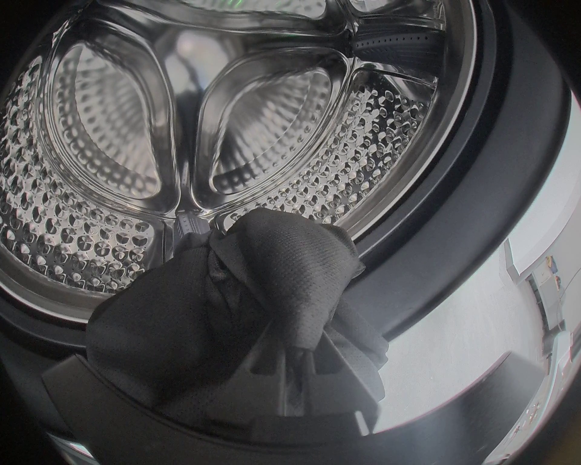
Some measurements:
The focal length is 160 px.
Question: how far apart the spot at (184, 121) and the spot at (210, 214)
Use cm. Answer in JSON.
Answer: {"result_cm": 18.7}

Question: For this image, is the camera closer to the spot at (184, 121) or not, when compared with the spot at (171, 207)? Answer in JSON.
Answer: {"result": true}

Question: Which is closer to the camera if you compare the spot at (210, 214) and the spot at (227, 135)? Answer in JSON.
Answer: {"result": "spot at (227, 135)"}

Question: Find the distance between the spot at (366, 260) and the camera. Use cm. Answer in JSON.
Answer: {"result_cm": 11.5}

Question: How far is it from the spot at (366, 260) over to the spot at (147, 199)? Use cm. Answer in JSON.
Answer: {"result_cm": 33.3}

